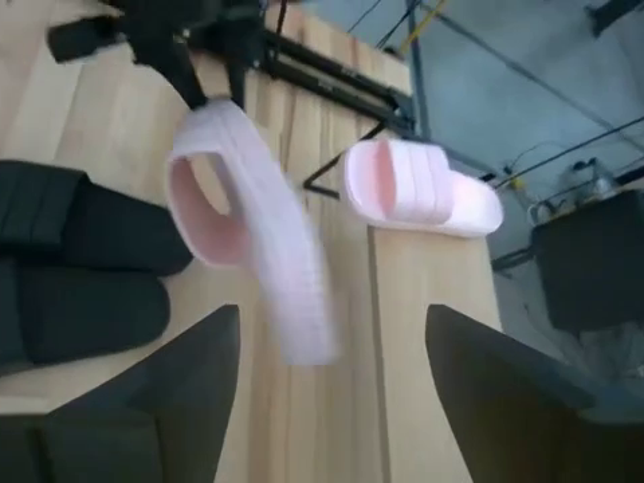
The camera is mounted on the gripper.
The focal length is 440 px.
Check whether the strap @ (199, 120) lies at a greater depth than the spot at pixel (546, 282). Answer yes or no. No
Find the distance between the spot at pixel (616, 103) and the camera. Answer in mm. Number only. 4097
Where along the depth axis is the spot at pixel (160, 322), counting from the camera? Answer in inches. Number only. 17.0
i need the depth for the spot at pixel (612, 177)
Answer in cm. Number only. 298.5
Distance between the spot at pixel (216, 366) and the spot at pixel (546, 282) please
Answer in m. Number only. 2.625
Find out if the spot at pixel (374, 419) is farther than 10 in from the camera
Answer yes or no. Yes
